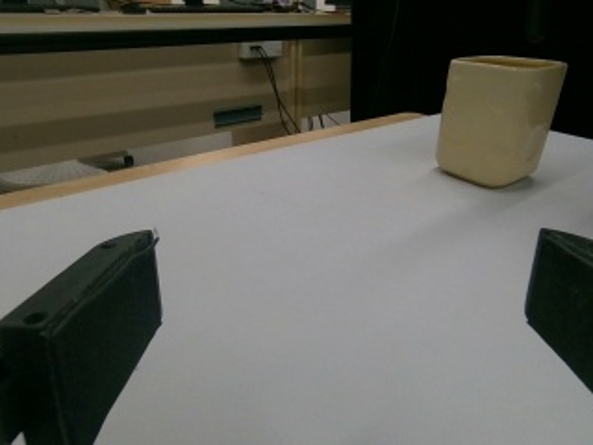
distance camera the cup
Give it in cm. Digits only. 34.9
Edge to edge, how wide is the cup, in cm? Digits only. 9.9
